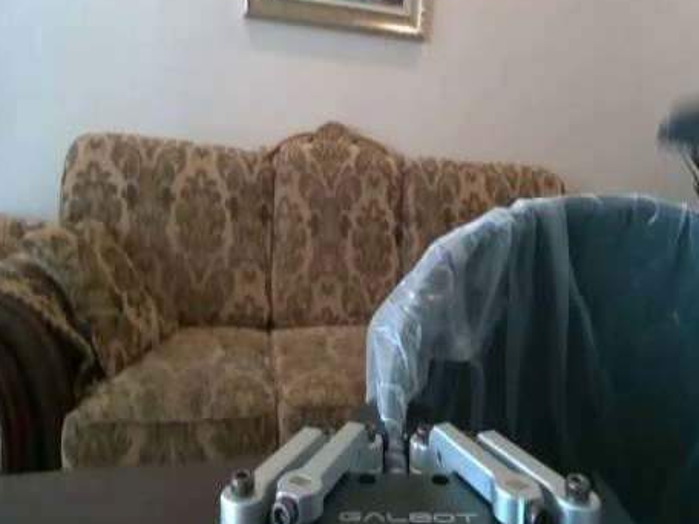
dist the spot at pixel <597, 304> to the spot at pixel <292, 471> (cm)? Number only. 20
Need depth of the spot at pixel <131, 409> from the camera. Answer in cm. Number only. 131
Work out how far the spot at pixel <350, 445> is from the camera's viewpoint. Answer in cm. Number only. 21
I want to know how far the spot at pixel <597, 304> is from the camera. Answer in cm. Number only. 30
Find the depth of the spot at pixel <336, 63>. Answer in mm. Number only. 2260
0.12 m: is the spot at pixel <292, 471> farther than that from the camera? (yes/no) yes
